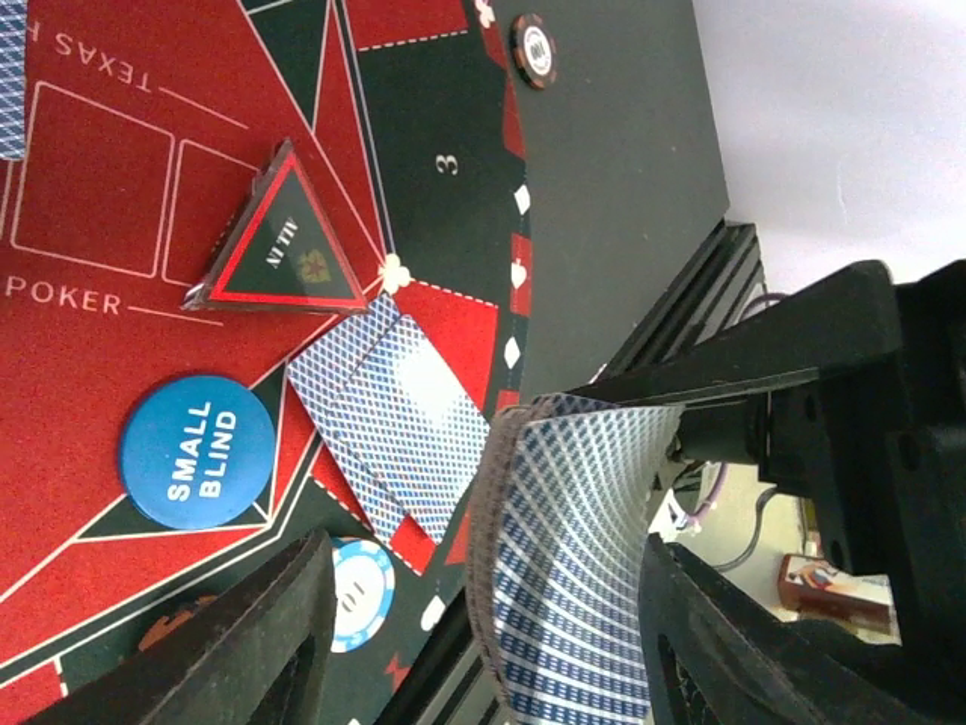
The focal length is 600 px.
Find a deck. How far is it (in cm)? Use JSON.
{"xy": [583, 558], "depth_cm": 10.9}
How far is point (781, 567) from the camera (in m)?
0.742
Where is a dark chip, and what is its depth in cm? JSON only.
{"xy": [533, 46], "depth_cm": 32.8}
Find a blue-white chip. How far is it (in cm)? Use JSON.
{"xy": [358, 592], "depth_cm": 22.0}
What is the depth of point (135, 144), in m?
0.173
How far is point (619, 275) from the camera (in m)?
0.413
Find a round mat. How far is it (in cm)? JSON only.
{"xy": [92, 195], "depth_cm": 16.5}
